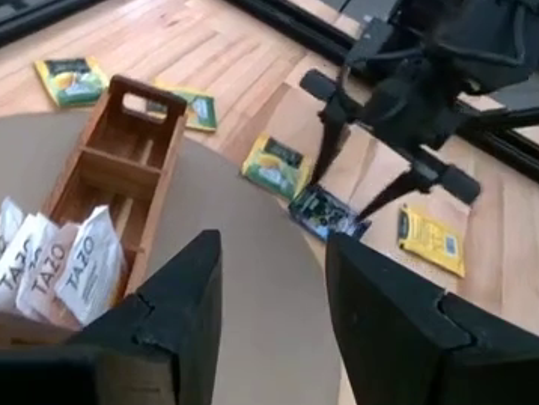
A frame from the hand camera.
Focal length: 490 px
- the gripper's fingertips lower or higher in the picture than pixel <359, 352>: Higher.
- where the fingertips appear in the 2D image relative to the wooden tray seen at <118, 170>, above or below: Below.
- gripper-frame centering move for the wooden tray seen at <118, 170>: Left: 10 centimetres, then down: 7 centimetres.
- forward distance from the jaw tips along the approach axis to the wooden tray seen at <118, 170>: 27 centimetres.
